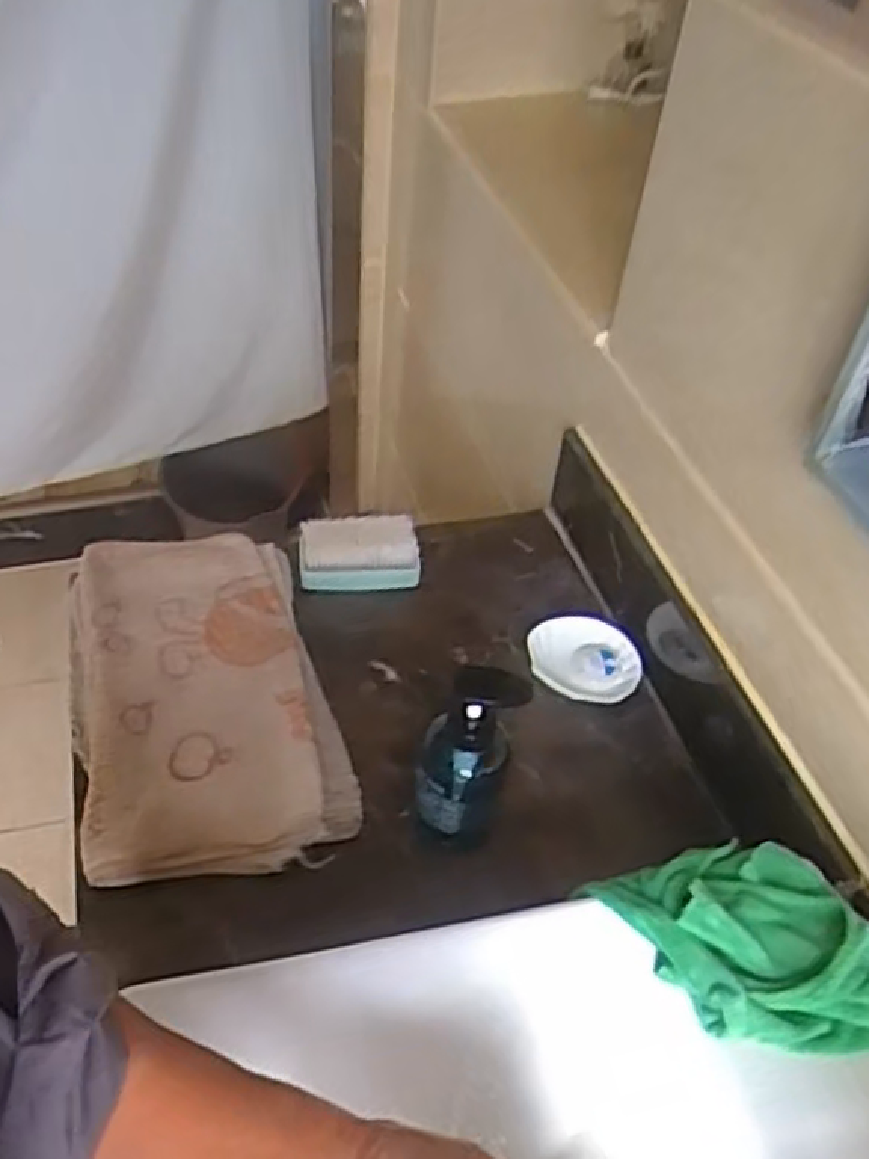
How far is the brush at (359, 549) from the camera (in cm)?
107.2
